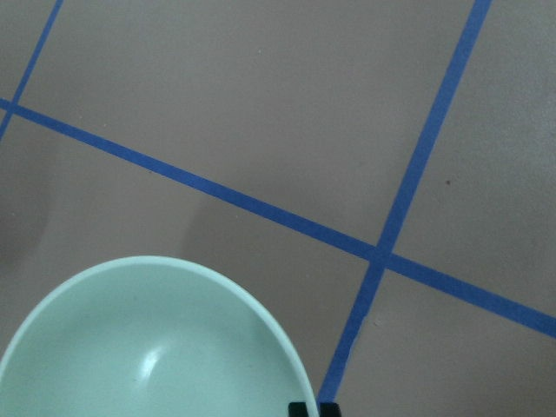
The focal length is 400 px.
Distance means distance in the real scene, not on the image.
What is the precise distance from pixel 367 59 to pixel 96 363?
24.9 centimetres

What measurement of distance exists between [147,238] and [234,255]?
0.079m

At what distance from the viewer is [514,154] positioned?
235mm

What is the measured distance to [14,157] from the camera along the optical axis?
0.391m

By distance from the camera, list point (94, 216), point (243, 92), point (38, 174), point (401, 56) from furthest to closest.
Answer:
1. point (38, 174)
2. point (94, 216)
3. point (243, 92)
4. point (401, 56)

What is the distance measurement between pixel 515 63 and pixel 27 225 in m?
0.408

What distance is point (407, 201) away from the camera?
0.251 metres

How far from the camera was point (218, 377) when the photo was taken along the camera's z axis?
0.656 ft

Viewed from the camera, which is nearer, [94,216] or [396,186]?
[396,186]

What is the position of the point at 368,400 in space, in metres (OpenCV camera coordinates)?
(0.054, 0.115, 0.237)

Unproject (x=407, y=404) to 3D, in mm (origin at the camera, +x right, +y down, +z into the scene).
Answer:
(74, 113, 229)

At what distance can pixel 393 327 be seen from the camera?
23.9 cm

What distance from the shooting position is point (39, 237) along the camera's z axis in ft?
1.176

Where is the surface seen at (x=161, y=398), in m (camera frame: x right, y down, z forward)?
(-0.059, 0.096, 0.201)

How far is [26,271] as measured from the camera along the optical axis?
1.169 ft

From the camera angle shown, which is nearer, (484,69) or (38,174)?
(484,69)

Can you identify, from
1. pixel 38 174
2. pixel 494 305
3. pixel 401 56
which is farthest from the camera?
pixel 38 174

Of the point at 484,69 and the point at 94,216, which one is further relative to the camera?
the point at 94,216

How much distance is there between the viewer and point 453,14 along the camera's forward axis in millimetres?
263

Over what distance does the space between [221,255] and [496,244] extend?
0.178 meters

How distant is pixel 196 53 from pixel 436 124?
202 millimetres

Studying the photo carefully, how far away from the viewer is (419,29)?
0.885 feet

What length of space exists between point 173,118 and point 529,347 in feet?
0.954
